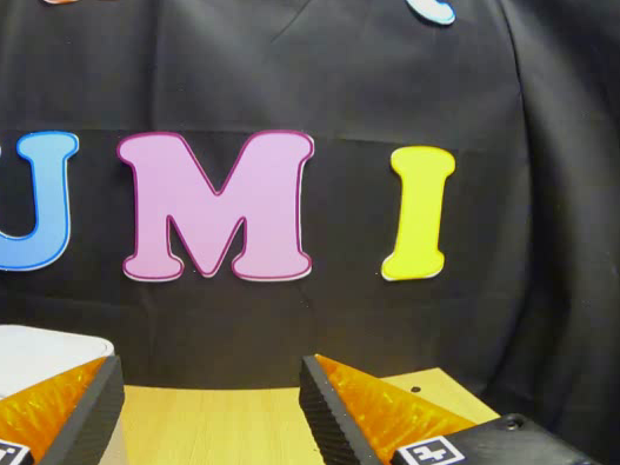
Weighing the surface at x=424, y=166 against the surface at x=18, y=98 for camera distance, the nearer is the surface at x=18, y=98.
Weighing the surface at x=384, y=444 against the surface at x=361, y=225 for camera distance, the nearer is the surface at x=384, y=444.
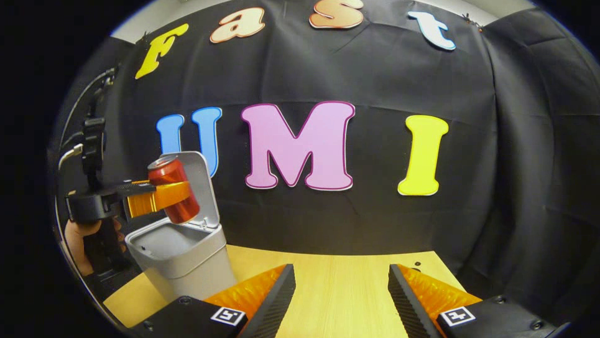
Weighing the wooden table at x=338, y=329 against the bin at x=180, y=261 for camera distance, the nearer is the bin.
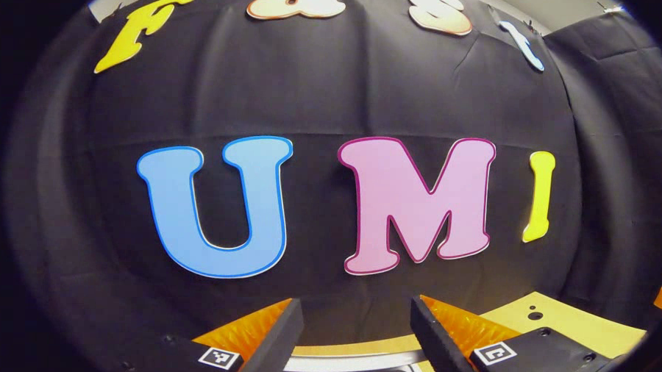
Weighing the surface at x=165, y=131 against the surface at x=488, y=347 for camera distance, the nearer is the surface at x=488, y=347.
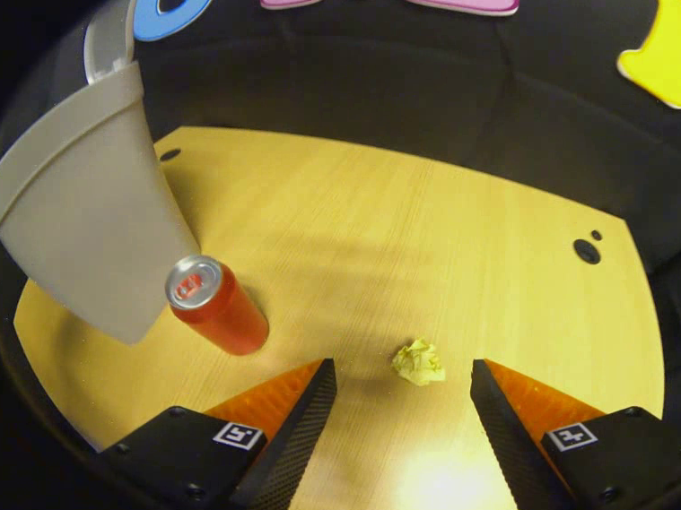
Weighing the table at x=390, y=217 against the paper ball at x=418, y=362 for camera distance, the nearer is the paper ball.
